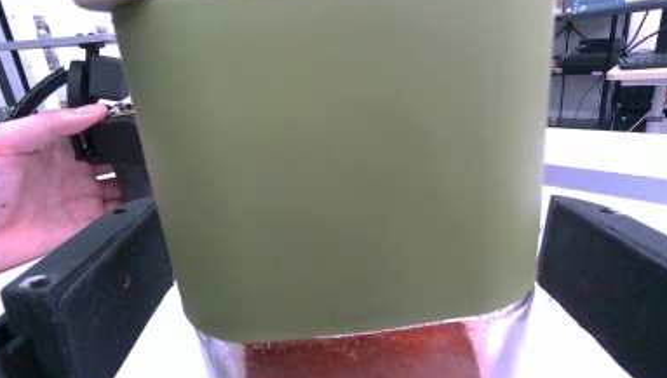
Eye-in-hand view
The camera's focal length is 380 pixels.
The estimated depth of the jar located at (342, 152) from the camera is 40 millimetres.
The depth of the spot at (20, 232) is 238 millimetres.
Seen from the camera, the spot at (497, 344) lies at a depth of 51 millimetres.
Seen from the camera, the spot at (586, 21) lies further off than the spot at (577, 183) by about 2381 millimetres.
